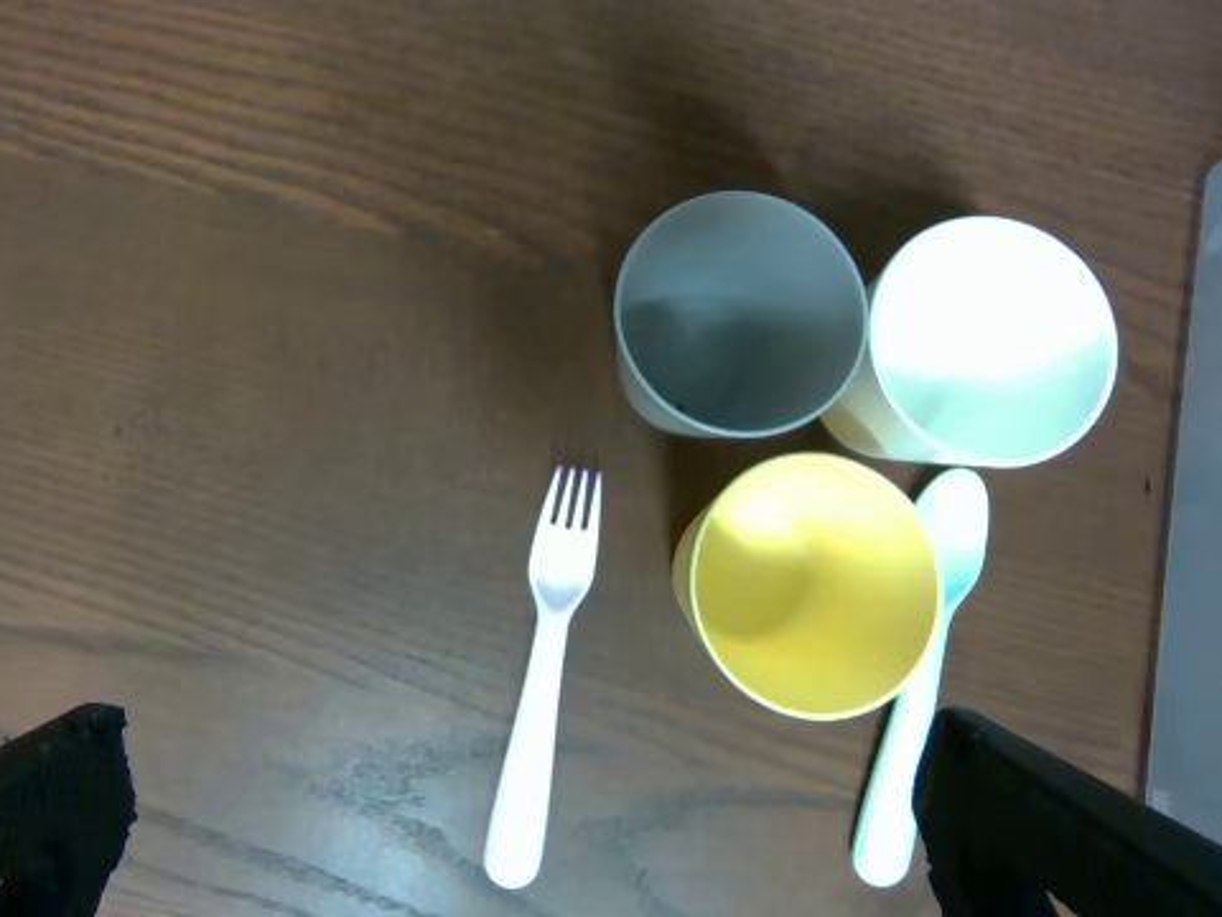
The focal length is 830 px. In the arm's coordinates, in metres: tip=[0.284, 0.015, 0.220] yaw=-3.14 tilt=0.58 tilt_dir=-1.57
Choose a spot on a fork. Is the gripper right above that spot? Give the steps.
Fork: pixel (566, 533)
Going straight down, the gripper lands at: (507, 616)
Error right in the image ≈ 0.022 m
Error up in the image ≈ 0.032 m
Image right, in the arm's axes = (cos(yaw), sin(yaw)) = (cos(-3.14), sin(-3.14)) = (-1.000, -0.002)
Image up, in the arm's axes = (-sin(yaw), cos(yaw)) = (0.002, -1.000)
Move = error right · image right + error up · image up = 0.022 · (-1.000, -0.002) + 0.032 · (0.002, -1.000) = (-0.022, -0.032) m
Target = tip + move = (0.284, 0.015) + (-0.022, -0.032) = (0.262, -0.017) m
Length of the move = √((-0.022)² + (-0.032)²) = 0.039 m
Lined up (within 0.02 m)? 0.039 ≥ 0.02, so no
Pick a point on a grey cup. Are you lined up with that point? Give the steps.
Grey cup: pixel (742, 304)
Going straight down, the gripper lands at: (507, 616)
Error right in the image ≈ 0.087 m
Error up in the image ≈ 0.120 m
Image right, in the arm's axes = (cos(yaw), sin(yaw)) = (cos(-3.14), sin(-3.14)) = (-1.000, -0.002)
Image up, in the arm's axes = (-sin(yaw), cos(yaw)) = (0.002, -1.000)
Move = error right · image right + error up · image up = 0.087 · (-1.000, -0.002) + 0.120 · (0.002, -1.000) = (-0.087, -0.120) m
Target = tip + move = (0.284, 0.015) + (-0.087, -0.120) = (0.197, -0.105) m
Length of the move = √((-0.087)² + (-0.120)²) = 0.148 m
Lined up (within 0.02 m)? 0.148 ≥ 0.02, so no
